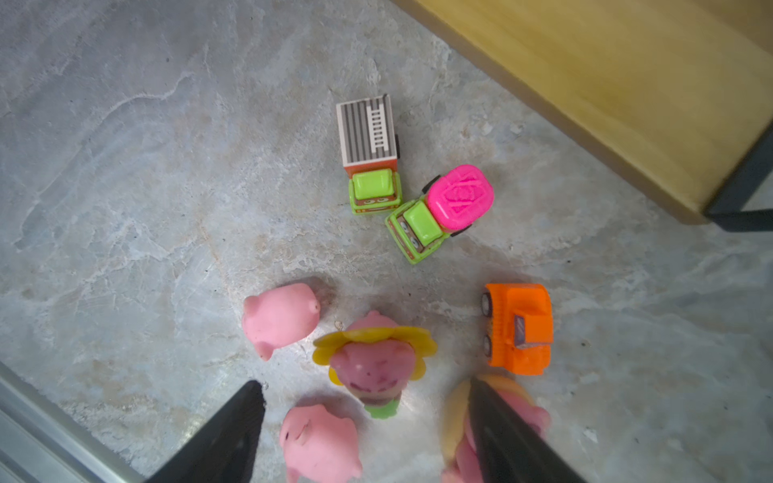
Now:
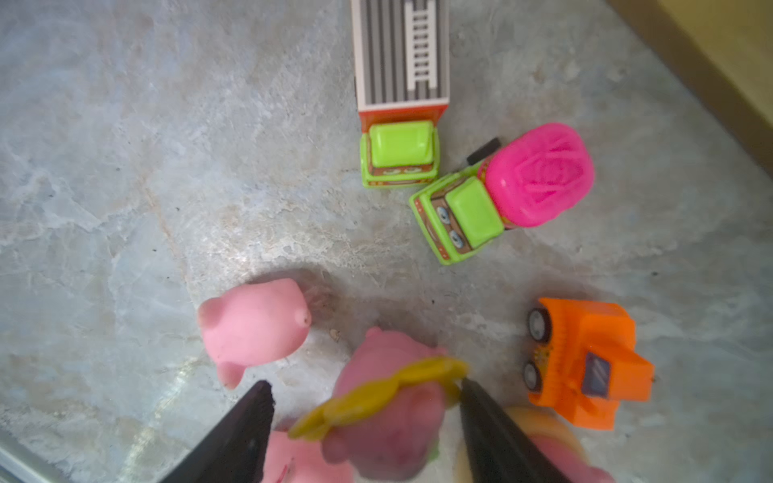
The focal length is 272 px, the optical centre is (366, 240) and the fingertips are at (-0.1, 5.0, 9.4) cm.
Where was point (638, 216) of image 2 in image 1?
[548, 220]
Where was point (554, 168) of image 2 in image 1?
[465, 191]
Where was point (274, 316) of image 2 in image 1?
[294, 305]
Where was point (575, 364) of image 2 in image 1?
[508, 326]
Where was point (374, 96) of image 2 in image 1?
[352, 158]
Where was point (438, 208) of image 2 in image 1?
[401, 223]
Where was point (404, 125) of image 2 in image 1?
[373, 172]
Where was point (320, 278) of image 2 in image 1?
[326, 282]
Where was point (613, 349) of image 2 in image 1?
[529, 310]
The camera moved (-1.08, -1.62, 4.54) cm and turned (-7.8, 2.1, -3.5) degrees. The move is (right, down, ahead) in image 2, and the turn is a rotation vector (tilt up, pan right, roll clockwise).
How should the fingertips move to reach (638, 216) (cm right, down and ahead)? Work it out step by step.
Match in image 1: (548, 220)
Lens distortion: small
With the camera's turn undone = (548, 220) rotated by (7.8, -2.1, 3.5) degrees = (539, 194)
Parallax in x = 539 − 638 = -99 px
Pixels from centre = 539 − 366 = 173 px
Depth = (focal length × move right − pixels from centre × move ahead) ÷ parallax = (272 × (-1.08) − 173 × 4.54) ÷ (-99) = (-293.76 − 785.42) ÷ (-99) = -1079.18 ÷ (-99) = 10.9 cm
Right of the camera = (x − centre x) × depth ÷ focal length = (638 − 366) × 10.9 ÷ 272 = 10.9 cm
Down from the camera = (y − centre y) × depth ÷ focal length = (216 − 240) × 10.9 ÷ 272 = -1.0 cm
From the fingertips = (right, down, depth) − fingertips = (10.9, -1.0, 10.9) − (-0.1, 5.0, 9.4) = (11.0, -6.0, 1.5) cm
Between the fingers? no
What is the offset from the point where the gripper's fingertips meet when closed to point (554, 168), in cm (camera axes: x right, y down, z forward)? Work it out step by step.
Match in image 1: (465, 191)
Lens distortion: small
With the camera's turn undone = (465, 191) rotated by (7.8, -2.1, 3.5) degrees = (461, 159)
Parallax in x = 461 − 554 = -93 px
Pixels from centre = 461 − 366 = 95 px
Depth = (focal length × move right − pixels from centre × move ahead) ÷ parallax = (272 × (-1.08) − 95 × 4.54) ÷ (-93) = (-293.76 − 431.3) ÷ (-93) = -725.06 ÷ (-93) = 7.8 cm
Right of the camera ≈ 5.4 cm
Down from the camera ≈ -1.9 cm
From the fingertips = (right, down, depth) − fingertips = (5.4, -1.9, 7.8) − (-0.1, 5.0, 9.4) = (5.5, -6.9, -1.6) cm
Between the fingers? no
